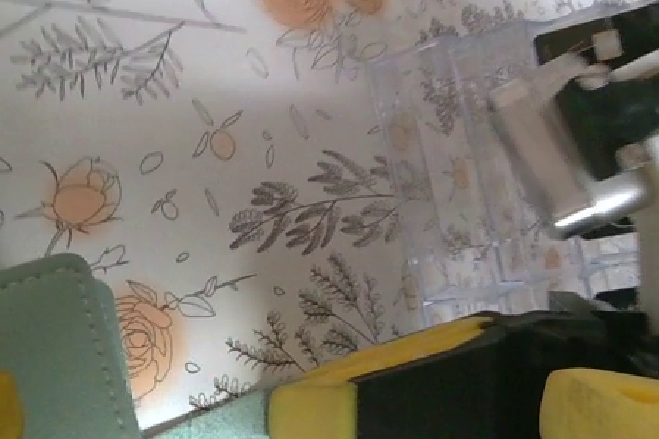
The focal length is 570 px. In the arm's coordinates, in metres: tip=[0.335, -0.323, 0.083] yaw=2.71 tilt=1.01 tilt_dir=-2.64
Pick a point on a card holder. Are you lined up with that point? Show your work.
Card holder: at (59, 344)
Going straight down, the gripper lands at: (117, 382)
Offset right in the image ≈ -0.025 m
Offset up in the image ≈ 0.008 m
Image right, in the arm's axes = (cos(yaw), sin(yaw)) = (cos(2.71), sin(2.71)) = (-0.908, 0.418)
Image up, in the arm's axes = (-sin(yaw), cos(yaw)) = (-0.418, -0.908)
Move = offset right × image right + offset up × image up = -0.025 × (-0.908, 0.418) + 0.008 × (-0.418, -0.908) = (0.019, -0.018) m
New position = tip + move = (0.335, -0.323) + (0.019, -0.018) = (0.354, -0.341) m
Distance to move = √(0.019² + (-0.018)²) = 0.026 m
Lined up (within 0.02 m)? 0.026 ≥ 0.02, so no
